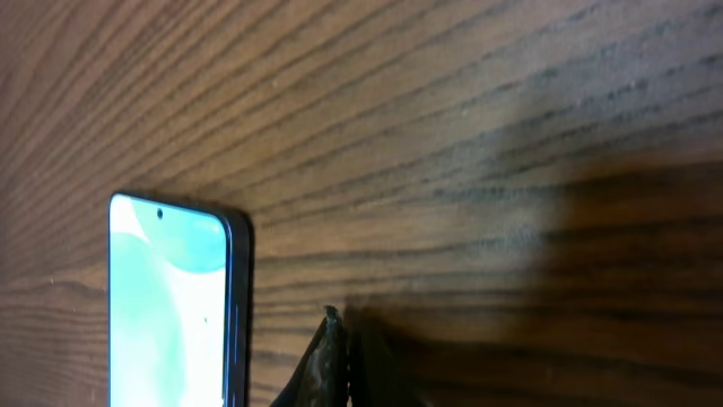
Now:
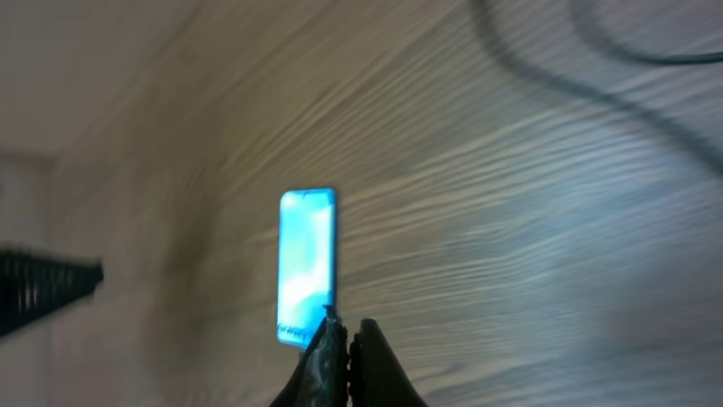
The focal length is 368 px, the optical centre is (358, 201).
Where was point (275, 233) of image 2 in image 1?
[99, 279]
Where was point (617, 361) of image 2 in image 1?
out of view
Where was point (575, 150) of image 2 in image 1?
out of view
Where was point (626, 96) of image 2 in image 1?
out of view
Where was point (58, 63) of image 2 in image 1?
out of view
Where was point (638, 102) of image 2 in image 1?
out of view
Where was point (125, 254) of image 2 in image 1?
out of view
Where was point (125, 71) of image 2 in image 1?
out of view
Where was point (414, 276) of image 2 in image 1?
out of view
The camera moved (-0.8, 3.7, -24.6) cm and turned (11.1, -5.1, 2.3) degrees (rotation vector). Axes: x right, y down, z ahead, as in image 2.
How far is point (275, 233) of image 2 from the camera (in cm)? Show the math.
Match in image 1: (99, 279)
Lens distortion: small
Corrected for the turn = (99, 279) rotated by (-11.1, 5.1, -2.3) degrees = (136, 361)
Disparity in x = 136 − 275 = -139 px
Pixels from centre = 136 − 358 = -222 px
Depth = (focal length × move right − pixels from centre × move ahead) ÷ disparity = (368 × (-0.8) − (-222) × (-24.6)) ÷ (-139) = (-294.4 − 5461.2) ÷ (-139) = -5755.6 ÷ (-139) = 41.4 cm
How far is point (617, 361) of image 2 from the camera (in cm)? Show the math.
Match in image 1: out of view, so can't triangulate
Depth by eye ≈ 22.7 cm
